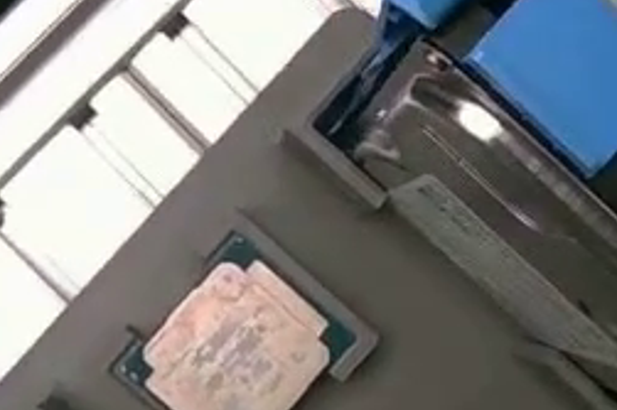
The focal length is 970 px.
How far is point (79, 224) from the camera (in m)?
0.296
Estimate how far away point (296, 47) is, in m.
0.296
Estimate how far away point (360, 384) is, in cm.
29.1
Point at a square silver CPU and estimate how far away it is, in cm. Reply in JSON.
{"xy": [234, 357], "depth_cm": 27.7}
